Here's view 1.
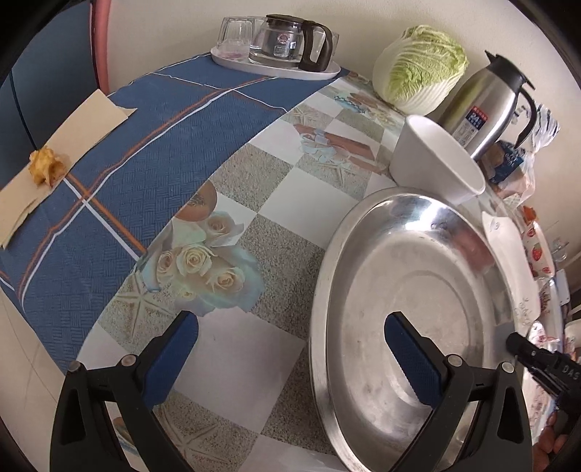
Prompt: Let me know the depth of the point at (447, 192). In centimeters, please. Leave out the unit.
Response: 16.4

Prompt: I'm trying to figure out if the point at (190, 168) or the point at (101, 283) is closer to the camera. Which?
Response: point at (101, 283)

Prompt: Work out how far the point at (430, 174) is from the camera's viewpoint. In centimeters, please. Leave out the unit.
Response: 16.5

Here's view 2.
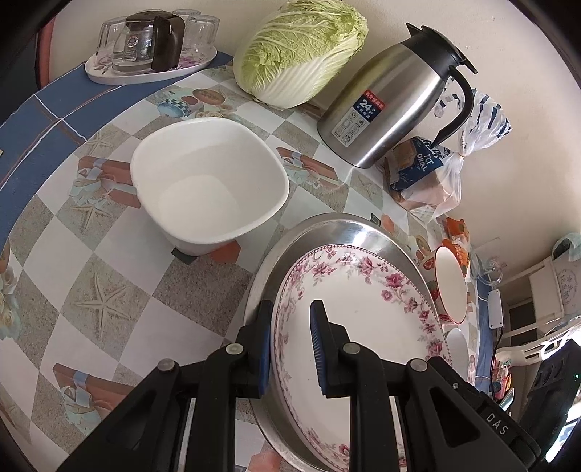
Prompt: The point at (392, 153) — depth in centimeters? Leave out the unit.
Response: 36.9

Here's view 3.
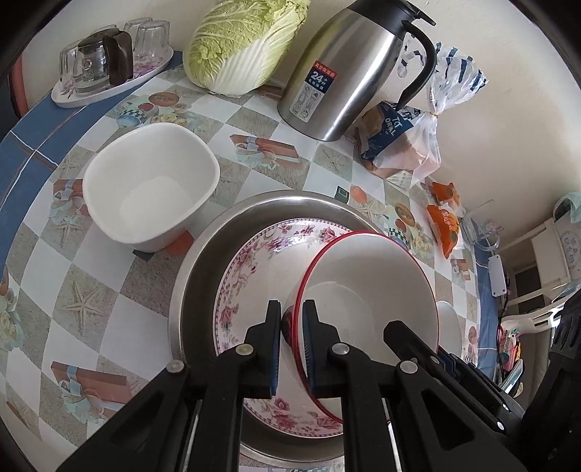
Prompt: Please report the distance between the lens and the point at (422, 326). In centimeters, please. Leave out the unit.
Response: 13.8

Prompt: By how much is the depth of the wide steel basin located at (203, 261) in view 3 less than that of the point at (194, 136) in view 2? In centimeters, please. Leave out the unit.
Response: 2.2

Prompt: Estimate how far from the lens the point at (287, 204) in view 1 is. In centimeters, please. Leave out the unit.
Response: 16.3

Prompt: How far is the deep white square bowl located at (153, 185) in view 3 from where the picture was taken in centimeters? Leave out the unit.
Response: 19.7

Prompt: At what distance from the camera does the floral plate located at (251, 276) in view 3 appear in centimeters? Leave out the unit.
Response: 16.8

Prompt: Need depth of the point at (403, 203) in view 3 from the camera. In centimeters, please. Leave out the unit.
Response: 35.4

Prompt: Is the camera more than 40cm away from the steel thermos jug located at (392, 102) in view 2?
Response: No.

